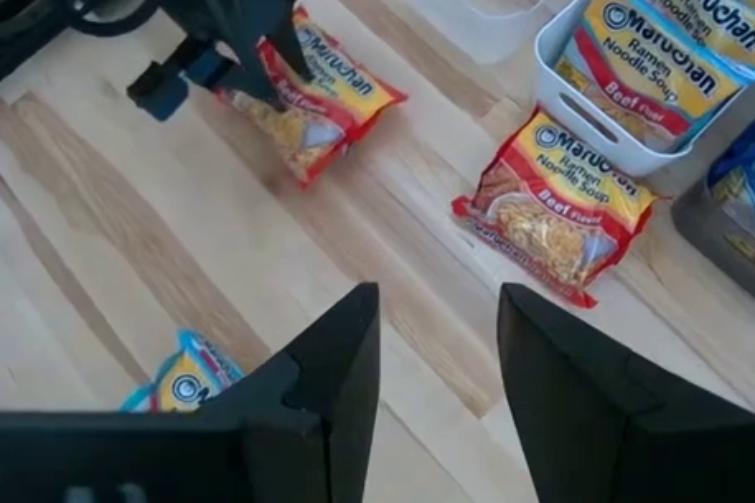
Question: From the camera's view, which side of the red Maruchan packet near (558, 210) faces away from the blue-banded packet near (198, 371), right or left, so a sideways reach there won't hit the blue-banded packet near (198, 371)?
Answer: Right.

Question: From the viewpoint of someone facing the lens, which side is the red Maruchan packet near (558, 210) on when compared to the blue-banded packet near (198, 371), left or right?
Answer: Left.

